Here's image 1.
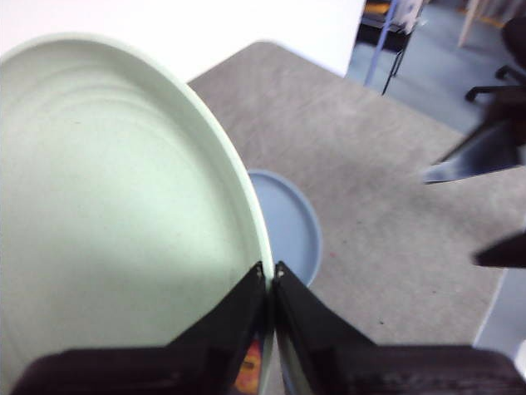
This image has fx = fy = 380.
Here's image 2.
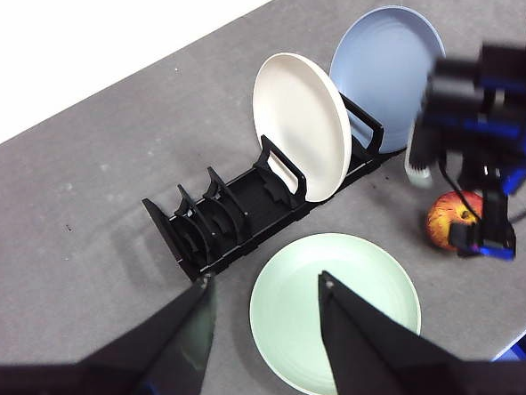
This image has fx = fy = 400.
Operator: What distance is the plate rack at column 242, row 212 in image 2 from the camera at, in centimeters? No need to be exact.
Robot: 53 centimetres
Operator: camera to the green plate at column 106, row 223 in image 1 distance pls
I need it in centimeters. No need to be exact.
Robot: 17 centimetres
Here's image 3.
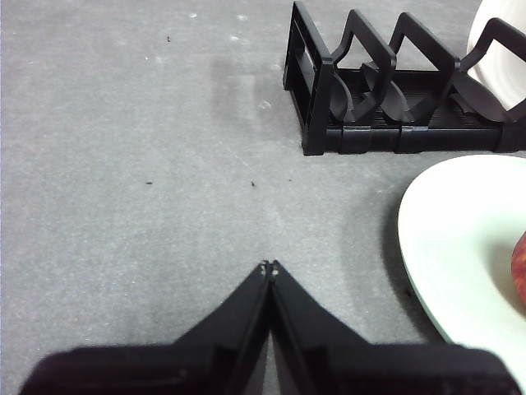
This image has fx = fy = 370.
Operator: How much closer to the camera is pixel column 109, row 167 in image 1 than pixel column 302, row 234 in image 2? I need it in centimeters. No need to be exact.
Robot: 41 centimetres
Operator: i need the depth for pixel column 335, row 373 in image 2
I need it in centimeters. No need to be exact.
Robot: 11 centimetres
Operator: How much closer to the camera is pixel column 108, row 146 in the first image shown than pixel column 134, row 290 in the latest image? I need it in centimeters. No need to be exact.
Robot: 4 centimetres
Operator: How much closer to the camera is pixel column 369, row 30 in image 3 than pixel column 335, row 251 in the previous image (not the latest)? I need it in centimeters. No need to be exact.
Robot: 23 centimetres
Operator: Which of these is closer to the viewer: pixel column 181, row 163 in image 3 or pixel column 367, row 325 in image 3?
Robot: pixel column 367, row 325 in image 3
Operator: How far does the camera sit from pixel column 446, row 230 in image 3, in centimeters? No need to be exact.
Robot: 25 centimetres
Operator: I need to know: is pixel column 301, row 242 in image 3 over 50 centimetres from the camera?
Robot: no
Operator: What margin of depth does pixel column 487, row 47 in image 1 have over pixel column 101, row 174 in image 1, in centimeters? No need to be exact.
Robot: 243 centimetres
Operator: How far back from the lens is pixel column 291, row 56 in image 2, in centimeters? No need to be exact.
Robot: 50 centimetres
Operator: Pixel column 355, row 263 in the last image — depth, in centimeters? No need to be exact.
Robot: 23 centimetres
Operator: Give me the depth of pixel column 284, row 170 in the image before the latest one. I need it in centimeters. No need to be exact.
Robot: 60 centimetres
